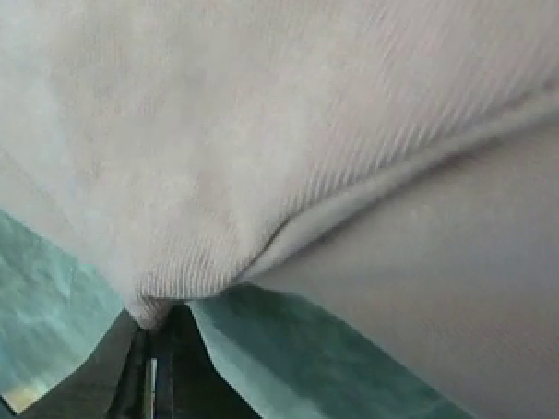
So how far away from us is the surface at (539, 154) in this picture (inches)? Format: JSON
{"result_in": 3.1}

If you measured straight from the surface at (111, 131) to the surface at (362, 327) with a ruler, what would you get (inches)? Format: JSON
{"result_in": 2.1}

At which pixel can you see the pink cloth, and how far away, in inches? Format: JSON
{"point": [189, 32], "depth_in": 4.1}

